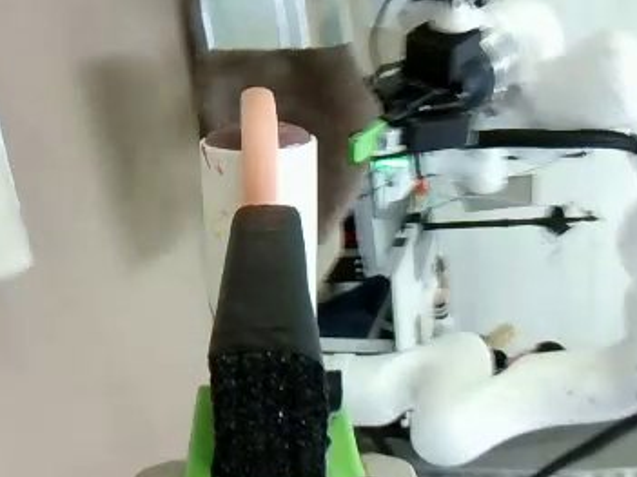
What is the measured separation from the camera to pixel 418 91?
0.543m

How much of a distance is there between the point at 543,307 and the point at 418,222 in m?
1.747

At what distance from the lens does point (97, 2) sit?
0.465 metres

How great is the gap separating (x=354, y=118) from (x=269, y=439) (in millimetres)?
398

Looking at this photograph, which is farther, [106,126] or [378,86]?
[378,86]

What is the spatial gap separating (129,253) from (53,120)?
13.6 centimetres

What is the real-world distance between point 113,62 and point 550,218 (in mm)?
2190

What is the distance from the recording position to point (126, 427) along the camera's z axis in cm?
50.6

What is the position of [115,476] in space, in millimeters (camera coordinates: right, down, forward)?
(-158, 193, 489)

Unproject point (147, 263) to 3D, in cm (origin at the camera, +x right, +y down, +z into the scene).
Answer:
(-14.2, 2.2, 54.0)

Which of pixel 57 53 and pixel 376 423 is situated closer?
pixel 57 53

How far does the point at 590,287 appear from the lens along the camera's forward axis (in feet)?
12.329

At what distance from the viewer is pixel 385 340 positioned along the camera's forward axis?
7.647ft

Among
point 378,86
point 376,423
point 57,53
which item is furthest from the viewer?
point 376,423

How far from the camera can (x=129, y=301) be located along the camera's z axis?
516 millimetres

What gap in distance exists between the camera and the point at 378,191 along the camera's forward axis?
204.8 cm

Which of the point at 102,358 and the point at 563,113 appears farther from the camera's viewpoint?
the point at 563,113

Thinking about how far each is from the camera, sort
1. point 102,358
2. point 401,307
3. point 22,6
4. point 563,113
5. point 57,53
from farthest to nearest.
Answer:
1. point 401,307
2. point 563,113
3. point 102,358
4. point 57,53
5. point 22,6

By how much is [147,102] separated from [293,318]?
459 mm

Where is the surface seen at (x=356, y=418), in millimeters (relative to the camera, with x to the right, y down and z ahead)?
(63, 273, 984)

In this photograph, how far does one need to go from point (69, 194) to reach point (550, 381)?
71.4 centimetres

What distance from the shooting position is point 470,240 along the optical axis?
3.867 metres

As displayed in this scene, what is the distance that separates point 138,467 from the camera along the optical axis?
52.4 centimetres
